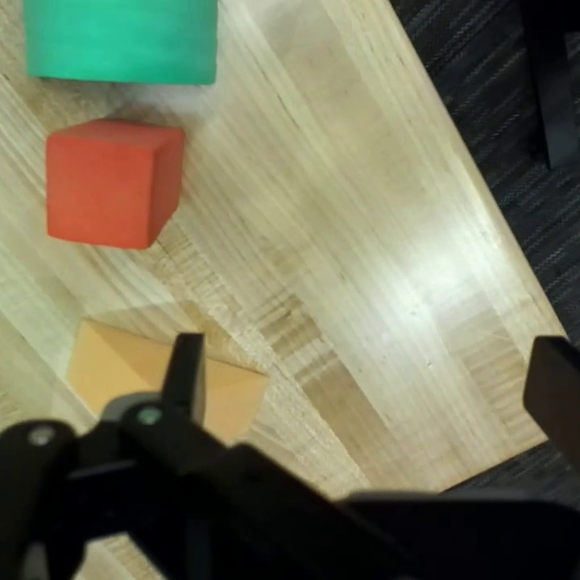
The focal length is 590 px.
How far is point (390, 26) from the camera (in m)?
0.25
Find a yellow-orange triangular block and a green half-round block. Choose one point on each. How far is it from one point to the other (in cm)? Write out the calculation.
Yellow-orange triangular block: at (119, 361), depth ≈ 29.2 cm
Green half-round block: at (116, 41), depth ≈ 22.3 cm
Difference across the image ≈ 13.0 cm
Depth difference = 29.2 − 22.3 = 6.9 cm
Distance = √(difference across the image² + depth difference²) = √(13.0² + 6.9²) = 14.7 cm
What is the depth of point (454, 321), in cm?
30.2
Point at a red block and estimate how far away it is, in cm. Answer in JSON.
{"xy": [113, 158], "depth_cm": 20.0}
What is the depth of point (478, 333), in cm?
30.4
